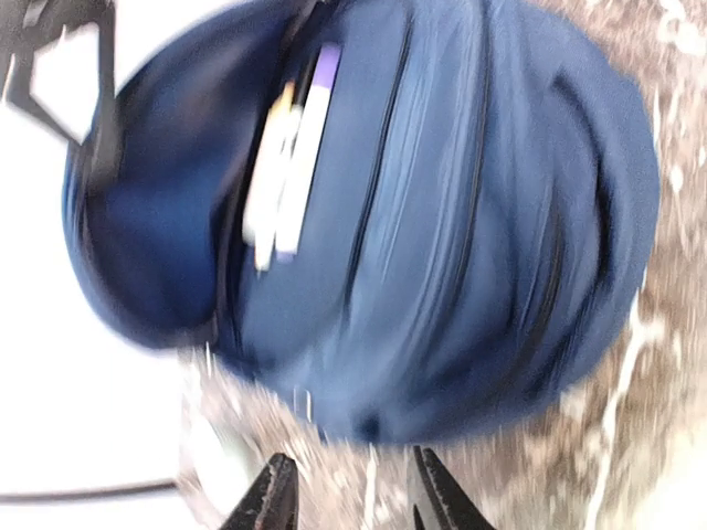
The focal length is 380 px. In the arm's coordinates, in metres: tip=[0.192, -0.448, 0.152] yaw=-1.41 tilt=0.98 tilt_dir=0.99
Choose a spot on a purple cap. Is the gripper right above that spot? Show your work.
Purple cap: pixel (327, 63)
Spot straight below the gripper: (485, 415)
Gap right in the picture: about -0.063 m
Gap up in the picture: about 0.191 m
Picture right, in the arm's axes = (cos(yaw), sin(yaw)) = (cos(-1.41), sin(-1.41)) = (0.160, -0.987)
Picture up, in the arm's axes = (-sin(yaw), cos(yaw)) = (0.987, 0.160)
Move = gap right * picture right + gap up * picture up = -0.063 * (0.160, -0.987) + 0.191 * (0.987, 0.160) = (0.178, 0.093) m
New position = tip + move = (0.192, -0.448) + (0.178, 0.093) = (0.370, -0.355) m
Length of the move = sqrt(0.178^2 + 0.093^2) = 0.201 m
Lined up (within 0.02 m)? 0.201 >= 0.02, so no
